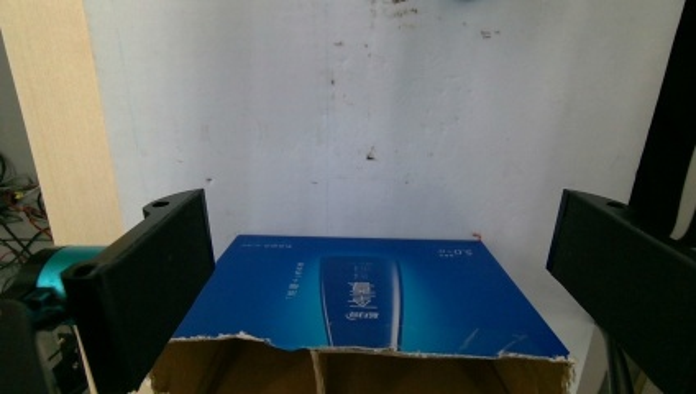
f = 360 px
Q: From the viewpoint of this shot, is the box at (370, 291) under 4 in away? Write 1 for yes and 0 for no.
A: 0
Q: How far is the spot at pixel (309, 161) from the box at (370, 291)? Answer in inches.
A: Approx. 5.4 in.
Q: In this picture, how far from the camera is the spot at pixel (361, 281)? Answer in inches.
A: Approx. 10.8 in.
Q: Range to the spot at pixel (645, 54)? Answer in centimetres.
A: Approx. 30.9 cm.
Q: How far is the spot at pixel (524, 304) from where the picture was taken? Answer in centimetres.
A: Approx. 25.2 cm.
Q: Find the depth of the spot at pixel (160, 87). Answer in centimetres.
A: Approx. 31.7 cm.
